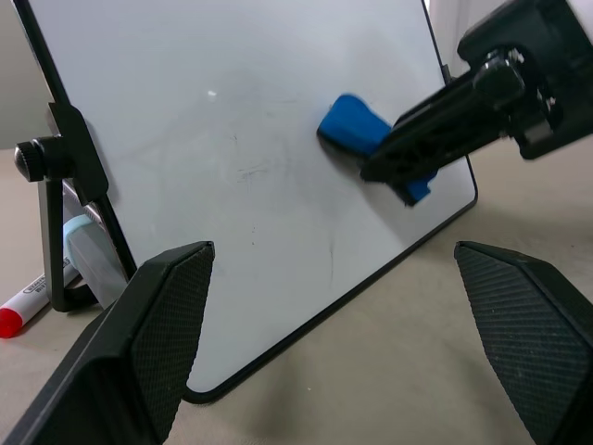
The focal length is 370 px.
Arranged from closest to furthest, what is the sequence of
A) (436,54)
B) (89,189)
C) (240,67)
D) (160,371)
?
(160,371)
(89,189)
(240,67)
(436,54)

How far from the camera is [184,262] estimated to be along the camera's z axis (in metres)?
0.080

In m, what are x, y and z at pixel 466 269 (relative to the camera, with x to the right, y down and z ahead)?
(0.046, 0.012, 0.099)

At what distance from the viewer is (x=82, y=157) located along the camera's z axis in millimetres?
125

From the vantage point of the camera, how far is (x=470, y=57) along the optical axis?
13.8 centimetres

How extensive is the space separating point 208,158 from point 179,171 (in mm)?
15

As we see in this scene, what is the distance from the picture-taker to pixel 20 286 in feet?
0.736

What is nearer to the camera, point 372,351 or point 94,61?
point 94,61

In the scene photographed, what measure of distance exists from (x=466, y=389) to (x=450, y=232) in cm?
13.8

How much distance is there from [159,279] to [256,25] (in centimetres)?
15.6

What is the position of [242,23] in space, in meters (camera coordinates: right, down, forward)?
(-0.026, -0.098, 0.176)

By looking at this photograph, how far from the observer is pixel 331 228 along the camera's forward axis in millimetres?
197

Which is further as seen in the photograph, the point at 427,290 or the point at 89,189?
the point at 427,290

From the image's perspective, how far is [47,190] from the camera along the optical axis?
129 millimetres

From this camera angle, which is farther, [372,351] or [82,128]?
[372,351]

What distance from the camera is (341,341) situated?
17.5 centimetres

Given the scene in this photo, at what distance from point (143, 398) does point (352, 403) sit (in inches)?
4.10

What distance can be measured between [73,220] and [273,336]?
0.129 m

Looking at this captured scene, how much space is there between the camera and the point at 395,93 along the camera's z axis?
248mm

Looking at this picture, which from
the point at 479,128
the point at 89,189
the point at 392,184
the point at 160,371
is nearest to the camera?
the point at 160,371

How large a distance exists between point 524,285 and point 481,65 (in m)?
0.096

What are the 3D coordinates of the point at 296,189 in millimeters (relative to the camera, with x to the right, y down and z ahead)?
(0, -17, 185)

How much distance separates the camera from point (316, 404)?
14.5 cm
